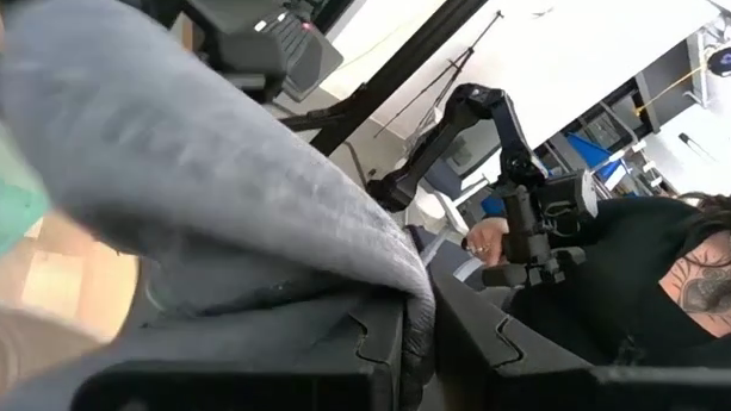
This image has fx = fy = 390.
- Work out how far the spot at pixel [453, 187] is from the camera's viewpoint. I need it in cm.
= 300.1
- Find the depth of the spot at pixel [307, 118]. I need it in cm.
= 65.5
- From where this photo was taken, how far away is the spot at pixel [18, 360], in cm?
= 34.8
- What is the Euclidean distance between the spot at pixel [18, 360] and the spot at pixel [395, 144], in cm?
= 396.3
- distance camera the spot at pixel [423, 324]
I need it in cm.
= 8.6
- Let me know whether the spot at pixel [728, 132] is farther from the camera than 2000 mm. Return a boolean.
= true
